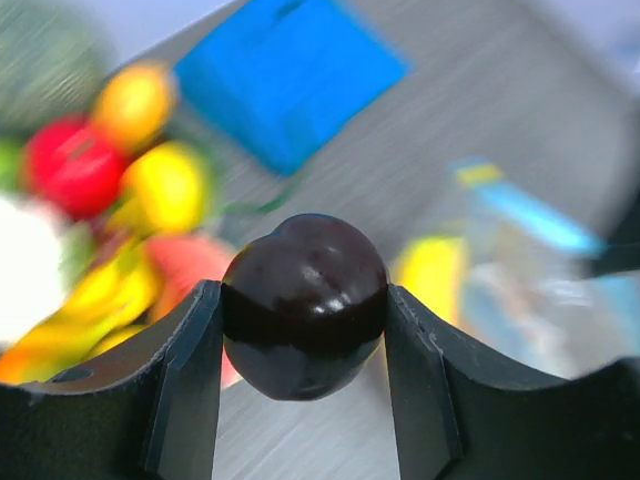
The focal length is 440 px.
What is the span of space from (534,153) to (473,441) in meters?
0.63

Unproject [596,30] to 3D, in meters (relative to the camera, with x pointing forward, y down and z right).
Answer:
(0.671, -0.325, 0.429)

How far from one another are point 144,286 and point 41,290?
0.10 meters

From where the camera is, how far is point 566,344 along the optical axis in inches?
13.64

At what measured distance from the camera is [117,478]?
0.07 metres

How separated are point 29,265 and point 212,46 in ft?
1.17

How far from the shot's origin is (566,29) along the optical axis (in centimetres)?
68.5

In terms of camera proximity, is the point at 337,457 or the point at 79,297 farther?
the point at 337,457

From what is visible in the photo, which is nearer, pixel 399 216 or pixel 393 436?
pixel 393 436

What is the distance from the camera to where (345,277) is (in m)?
0.13

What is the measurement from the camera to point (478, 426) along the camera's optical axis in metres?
0.06

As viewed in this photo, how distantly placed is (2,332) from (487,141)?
58.8 centimetres

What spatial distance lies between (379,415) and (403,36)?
518 millimetres

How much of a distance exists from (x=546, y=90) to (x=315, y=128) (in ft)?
1.20

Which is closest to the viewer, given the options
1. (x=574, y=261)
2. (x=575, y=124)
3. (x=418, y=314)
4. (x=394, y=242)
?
(x=418, y=314)

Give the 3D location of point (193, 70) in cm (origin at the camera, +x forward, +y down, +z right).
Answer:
(53.3, -20.9, -15.6)

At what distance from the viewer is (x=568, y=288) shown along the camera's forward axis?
335mm

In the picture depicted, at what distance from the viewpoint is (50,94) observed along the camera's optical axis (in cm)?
36.6

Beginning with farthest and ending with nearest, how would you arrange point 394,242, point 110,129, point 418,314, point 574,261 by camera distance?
point 394,242, point 110,129, point 574,261, point 418,314

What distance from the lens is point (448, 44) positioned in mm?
641

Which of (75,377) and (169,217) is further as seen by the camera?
(169,217)

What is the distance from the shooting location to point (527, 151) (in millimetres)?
609

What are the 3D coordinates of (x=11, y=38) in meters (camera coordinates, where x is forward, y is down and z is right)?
(0.357, -0.169, -0.258)
